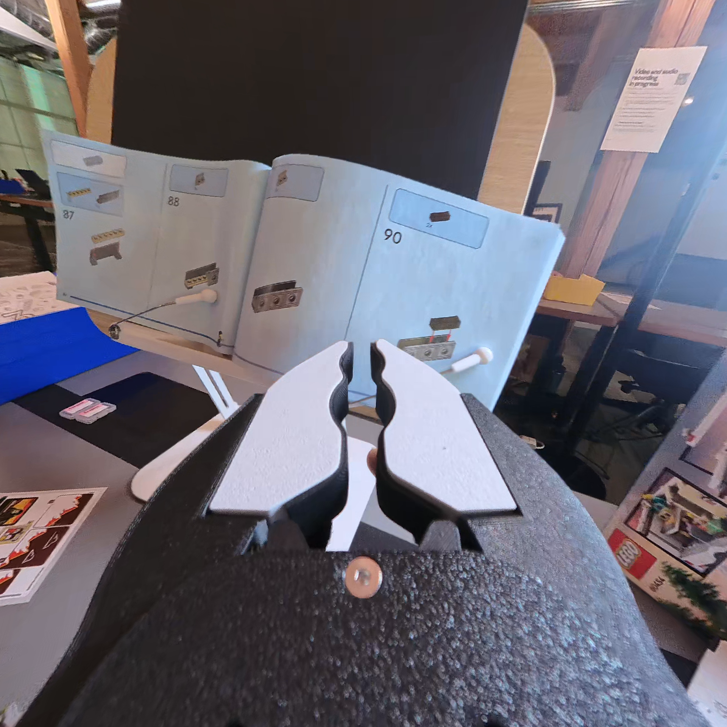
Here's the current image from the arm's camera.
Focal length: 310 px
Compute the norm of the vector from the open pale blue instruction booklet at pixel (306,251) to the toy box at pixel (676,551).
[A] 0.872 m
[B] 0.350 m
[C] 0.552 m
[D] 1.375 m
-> [B] 0.350 m
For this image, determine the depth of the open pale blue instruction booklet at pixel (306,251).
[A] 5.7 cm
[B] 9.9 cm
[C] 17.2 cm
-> [C] 17.2 cm
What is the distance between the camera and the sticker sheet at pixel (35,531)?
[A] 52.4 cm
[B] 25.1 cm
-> [B] 25.1 cm
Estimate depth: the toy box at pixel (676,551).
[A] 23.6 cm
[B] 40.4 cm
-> [A] 23.6 cm
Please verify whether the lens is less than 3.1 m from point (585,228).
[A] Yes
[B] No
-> [A] Yes
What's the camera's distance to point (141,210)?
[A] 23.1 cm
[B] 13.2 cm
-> [A] 23.1 cm
